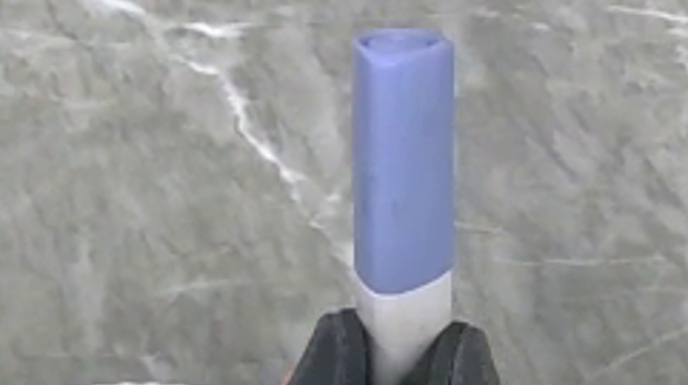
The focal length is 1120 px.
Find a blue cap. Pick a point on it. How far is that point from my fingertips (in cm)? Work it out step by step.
Where the fingertips would meet: at (417, 351), depth ≈ 14.9 cm
Blue cap: at (398, 69), depth ≈ 12.6 cm
Ahead = object depth − fingertip depth = 12.6 − 14.9 = -2.3 cm
Right of the fingertips ≈ -0.1 cm
Down from the fingertips ≈ -3.4 cm
Straight-line distance = √(ahead² + right² + down²) = √((-2.3)² + (-0.1)² + (-3.4)²) = 4.1 cm
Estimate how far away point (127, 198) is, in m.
0.359
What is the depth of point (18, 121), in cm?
37.7
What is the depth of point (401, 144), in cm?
12.9
